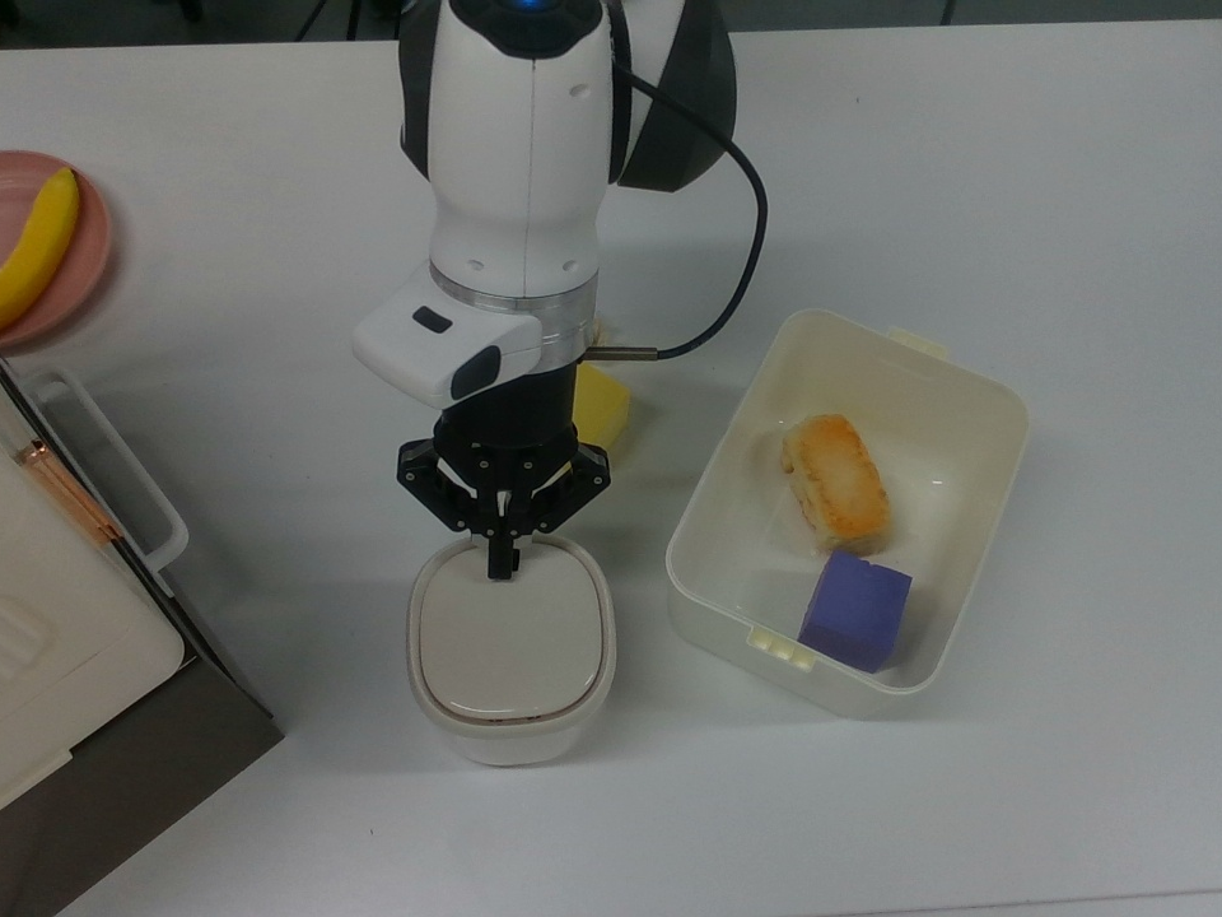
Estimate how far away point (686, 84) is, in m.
0.59
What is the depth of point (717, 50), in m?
0.59
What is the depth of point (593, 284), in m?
0.58
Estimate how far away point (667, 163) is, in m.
0.61
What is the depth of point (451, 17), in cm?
49.4
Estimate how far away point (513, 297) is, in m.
0.55
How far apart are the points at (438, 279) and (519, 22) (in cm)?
13.4
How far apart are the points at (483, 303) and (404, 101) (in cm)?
11.6
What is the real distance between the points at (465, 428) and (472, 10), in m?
0.22
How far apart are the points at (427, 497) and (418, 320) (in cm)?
14.6
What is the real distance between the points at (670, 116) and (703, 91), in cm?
2.1
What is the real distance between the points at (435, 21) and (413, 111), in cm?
5.0
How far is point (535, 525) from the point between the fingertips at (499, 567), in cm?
4.9
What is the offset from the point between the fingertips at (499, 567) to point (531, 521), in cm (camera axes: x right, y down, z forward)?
2.3, -3.1, -3.3
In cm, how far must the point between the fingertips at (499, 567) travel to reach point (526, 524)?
5.3
